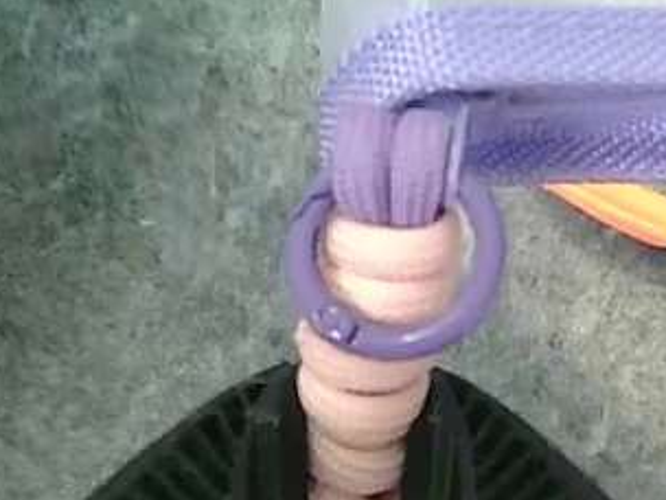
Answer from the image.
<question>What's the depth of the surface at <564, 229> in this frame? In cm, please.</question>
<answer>The surface at <564, 229> sits about 25.8 centimeters away.</answer>
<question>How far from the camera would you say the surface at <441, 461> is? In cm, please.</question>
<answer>Looks like 11.1 centimeters.</answer>
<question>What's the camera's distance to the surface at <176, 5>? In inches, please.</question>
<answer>That's 10.0 inches.</answer>
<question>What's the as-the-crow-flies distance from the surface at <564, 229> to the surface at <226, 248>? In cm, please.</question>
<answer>That's roughly 8.9 centimeters.</answer>
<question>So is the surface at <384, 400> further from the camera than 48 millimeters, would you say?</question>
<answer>Yes.</answer>
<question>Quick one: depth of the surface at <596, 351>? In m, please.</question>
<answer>0.262 meters.</answer>
